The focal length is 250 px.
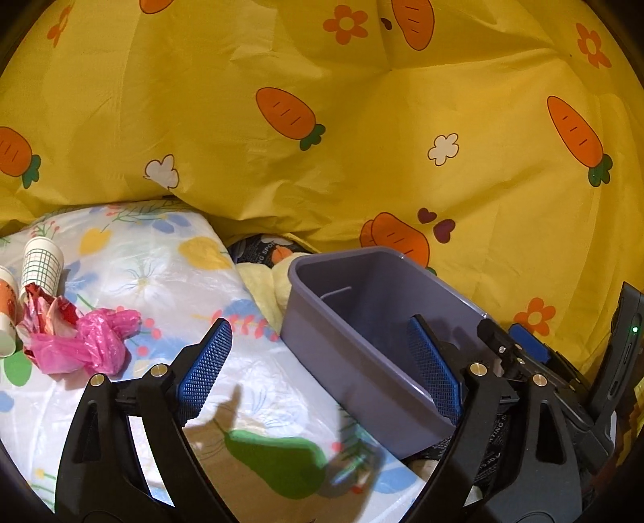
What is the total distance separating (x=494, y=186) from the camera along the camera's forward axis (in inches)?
12.72

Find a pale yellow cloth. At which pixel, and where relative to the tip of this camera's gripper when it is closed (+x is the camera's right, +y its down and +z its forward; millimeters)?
[266, 286], offset (-86, 14, 264)

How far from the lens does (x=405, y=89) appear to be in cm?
39.3

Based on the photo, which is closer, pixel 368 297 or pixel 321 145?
pixel 368 297

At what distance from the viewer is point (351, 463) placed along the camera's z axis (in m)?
0.150

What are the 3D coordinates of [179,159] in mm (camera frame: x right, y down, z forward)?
(-211, -146, 306)

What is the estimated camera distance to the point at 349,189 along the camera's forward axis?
0.532m

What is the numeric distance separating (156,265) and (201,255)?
0.213 ft

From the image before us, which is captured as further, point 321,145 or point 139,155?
point 321,145

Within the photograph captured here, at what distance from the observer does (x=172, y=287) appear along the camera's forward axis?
243 mm

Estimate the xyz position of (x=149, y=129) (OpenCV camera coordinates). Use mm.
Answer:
(-225, -169, 236)

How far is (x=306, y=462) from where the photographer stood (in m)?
0.145

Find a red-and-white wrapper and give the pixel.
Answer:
[44, 312]

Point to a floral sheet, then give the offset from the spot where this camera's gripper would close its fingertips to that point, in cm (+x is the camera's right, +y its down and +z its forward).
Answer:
(161,274), offset (-18.7, -1.3, 11.8)

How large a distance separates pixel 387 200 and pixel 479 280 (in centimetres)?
23.8

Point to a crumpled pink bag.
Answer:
(87, 346)

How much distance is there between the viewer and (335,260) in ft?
0.948

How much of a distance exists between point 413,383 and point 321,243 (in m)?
0.458

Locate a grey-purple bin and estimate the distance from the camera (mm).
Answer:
(322, 314), 190 mm

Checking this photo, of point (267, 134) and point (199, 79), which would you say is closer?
point (199, 79)

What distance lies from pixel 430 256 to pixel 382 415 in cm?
35.6

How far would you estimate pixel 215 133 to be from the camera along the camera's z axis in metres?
0.351
